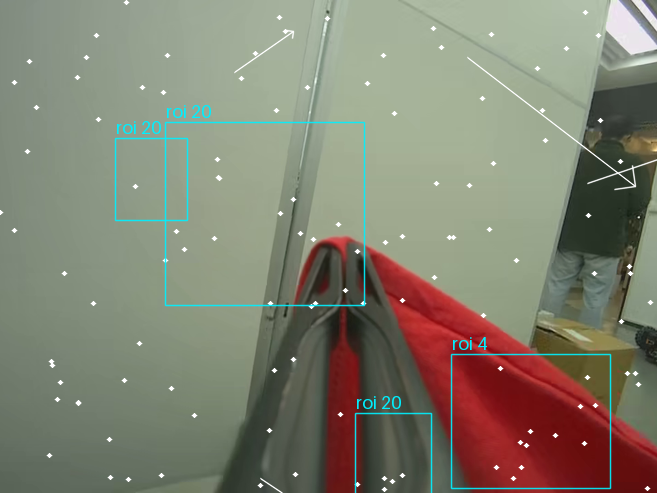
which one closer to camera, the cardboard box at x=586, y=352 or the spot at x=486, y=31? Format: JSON {"answer": "spot at x=486, y=31"}
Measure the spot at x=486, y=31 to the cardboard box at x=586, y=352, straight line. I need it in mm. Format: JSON {"answer_mm": 981}
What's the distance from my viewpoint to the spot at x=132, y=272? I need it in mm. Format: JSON {"answer_mm": 515}
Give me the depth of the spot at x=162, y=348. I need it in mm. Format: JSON {"answer_mm": 568}
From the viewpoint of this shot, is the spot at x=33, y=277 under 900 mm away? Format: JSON {"answer": true}
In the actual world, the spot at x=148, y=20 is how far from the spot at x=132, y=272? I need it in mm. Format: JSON {"answer_mm": 356}
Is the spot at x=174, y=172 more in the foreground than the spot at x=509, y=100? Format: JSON {"answer": true}
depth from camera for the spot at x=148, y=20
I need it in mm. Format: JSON {"answer_mm": 447}
